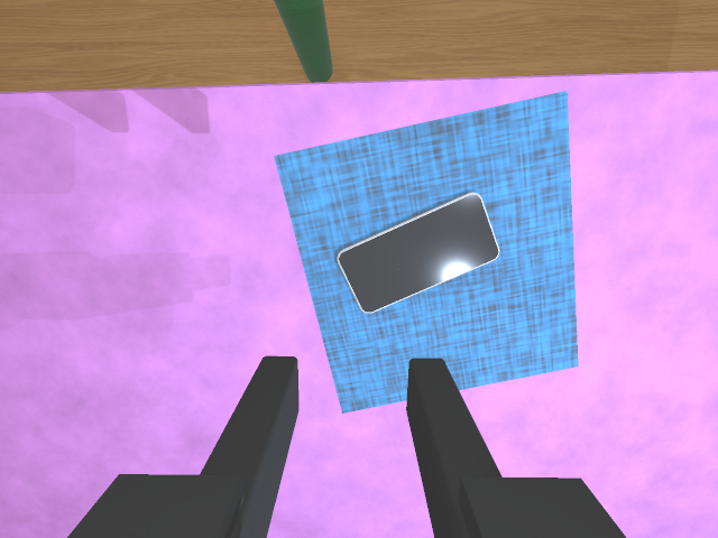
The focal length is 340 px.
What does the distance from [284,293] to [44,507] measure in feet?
1.410

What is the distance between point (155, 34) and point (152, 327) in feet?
3.577

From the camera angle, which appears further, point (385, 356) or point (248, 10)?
point (248, 10)

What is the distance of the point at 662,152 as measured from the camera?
0.339m

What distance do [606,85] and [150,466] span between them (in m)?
0.654

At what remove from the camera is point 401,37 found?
3.449 feet

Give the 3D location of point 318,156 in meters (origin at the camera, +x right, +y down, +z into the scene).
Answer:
(-0.040, -0.109, 0.330)

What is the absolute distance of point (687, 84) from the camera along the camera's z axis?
322mm

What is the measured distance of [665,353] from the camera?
40.0 cm

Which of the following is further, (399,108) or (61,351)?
(61,351)

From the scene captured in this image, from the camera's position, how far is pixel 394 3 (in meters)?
1.027

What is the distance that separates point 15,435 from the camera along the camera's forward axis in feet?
1.325

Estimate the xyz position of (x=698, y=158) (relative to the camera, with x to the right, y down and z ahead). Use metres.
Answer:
(0.341, -0.111, 0.341)

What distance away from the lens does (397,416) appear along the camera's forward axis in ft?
1.353

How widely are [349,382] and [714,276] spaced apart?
1.388ft

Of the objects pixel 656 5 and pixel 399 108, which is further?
pixel 656 5

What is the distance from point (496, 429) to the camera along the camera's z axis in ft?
1.384
